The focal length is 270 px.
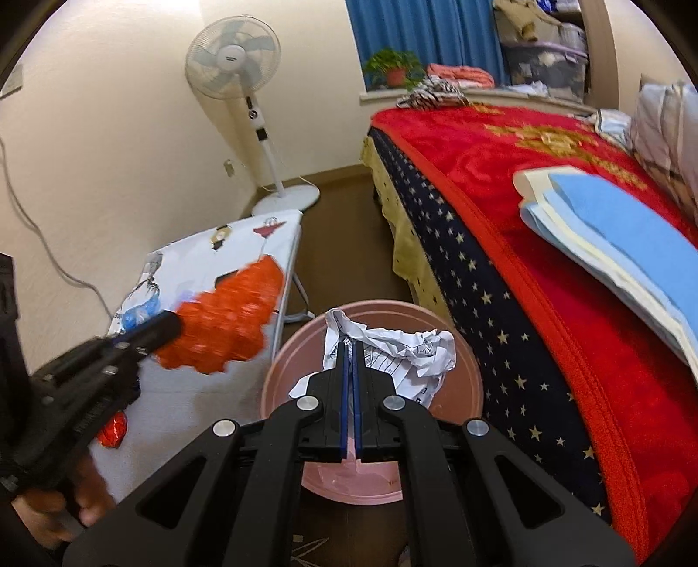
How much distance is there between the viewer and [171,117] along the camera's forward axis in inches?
28.05

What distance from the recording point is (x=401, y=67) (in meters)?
1.244

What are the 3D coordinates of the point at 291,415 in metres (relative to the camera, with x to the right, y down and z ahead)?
(-0.017, 0.038, 0.072)

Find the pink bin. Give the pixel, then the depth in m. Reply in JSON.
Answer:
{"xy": [463, 362], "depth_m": 0.278}

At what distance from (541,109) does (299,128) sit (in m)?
1.617

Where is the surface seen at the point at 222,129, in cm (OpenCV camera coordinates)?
(-67.6, -83.7, 113.5)

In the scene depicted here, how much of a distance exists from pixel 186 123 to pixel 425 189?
1.066 metres

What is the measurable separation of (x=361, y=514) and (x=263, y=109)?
1.723m

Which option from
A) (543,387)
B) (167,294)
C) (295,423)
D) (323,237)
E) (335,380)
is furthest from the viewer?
(323,237)

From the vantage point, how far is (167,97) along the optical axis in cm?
66.5

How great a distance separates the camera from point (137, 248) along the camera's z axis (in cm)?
58.3

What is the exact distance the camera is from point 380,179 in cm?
80.0

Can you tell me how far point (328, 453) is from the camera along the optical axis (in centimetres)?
6.5

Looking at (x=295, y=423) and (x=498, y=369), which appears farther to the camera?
(x=498, y=369)

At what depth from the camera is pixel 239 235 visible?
0.568 m

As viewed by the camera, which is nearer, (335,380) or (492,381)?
(335,380)

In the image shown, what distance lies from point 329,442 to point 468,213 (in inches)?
10.49

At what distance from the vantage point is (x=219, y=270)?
49.0 cm
